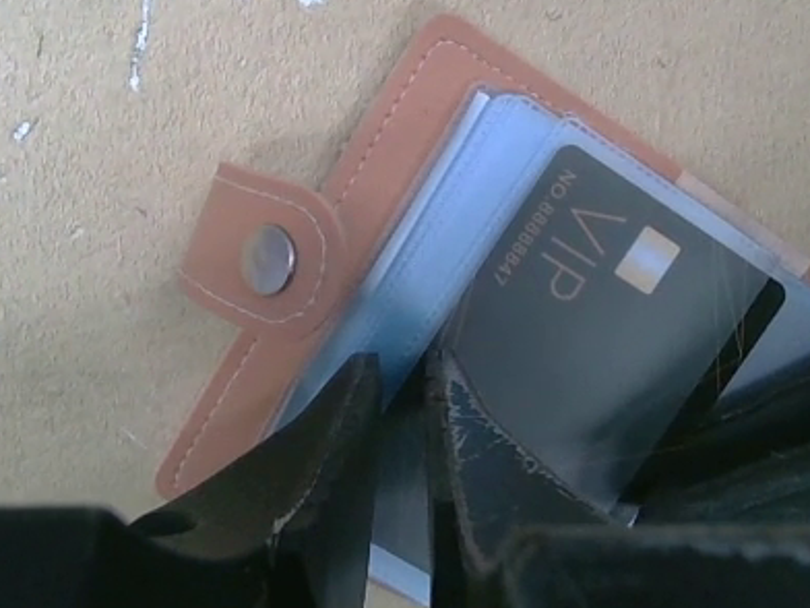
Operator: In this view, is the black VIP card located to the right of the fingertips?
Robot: yes
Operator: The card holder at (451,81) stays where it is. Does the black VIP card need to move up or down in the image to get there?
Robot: up
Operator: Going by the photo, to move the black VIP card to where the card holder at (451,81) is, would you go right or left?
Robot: left
